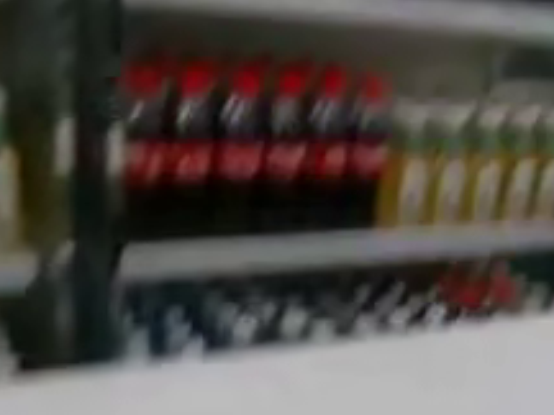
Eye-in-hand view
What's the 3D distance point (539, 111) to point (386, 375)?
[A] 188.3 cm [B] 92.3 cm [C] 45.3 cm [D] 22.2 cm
B
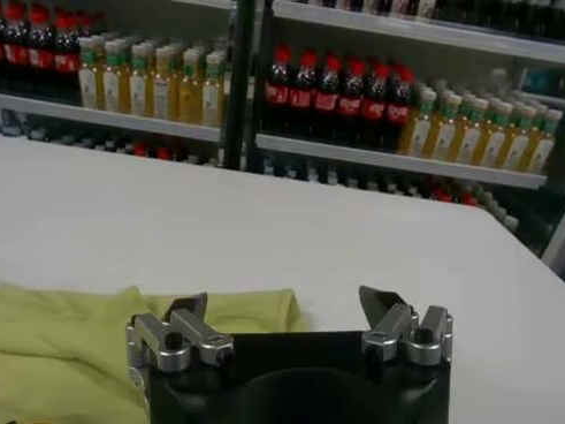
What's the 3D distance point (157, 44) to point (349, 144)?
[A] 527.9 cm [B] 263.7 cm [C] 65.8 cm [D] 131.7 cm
C
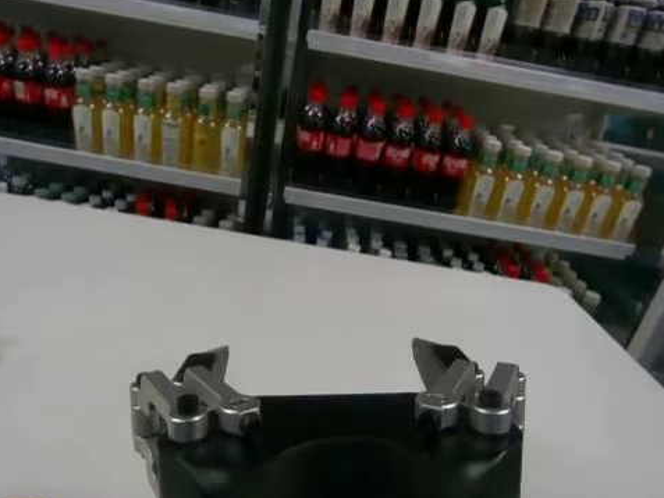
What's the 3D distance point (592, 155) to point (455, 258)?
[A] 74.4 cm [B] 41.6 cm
B
